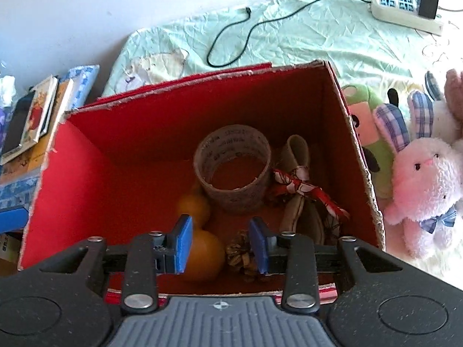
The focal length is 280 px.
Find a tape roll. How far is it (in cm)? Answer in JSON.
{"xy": [233, 141], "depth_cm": 32.0}
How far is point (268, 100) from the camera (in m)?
0.272
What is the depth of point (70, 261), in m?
0.071
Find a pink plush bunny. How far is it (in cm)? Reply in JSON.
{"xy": [432, 178], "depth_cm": 17.5}
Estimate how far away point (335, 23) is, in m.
0.463
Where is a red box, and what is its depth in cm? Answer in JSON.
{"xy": [117, 168], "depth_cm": 37.7}
